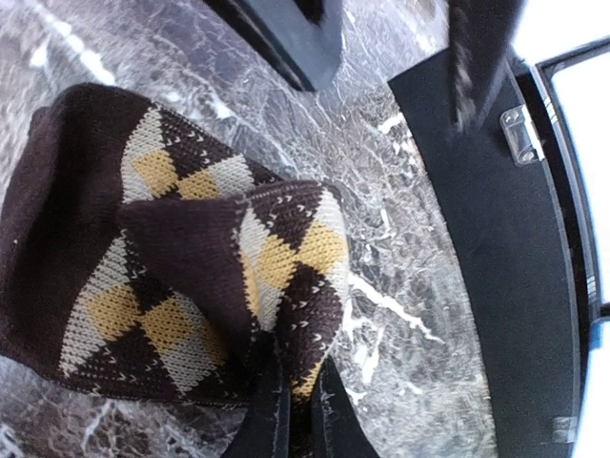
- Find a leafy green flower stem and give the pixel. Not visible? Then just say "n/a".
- n/a
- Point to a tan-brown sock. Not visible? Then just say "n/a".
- (181, 239)
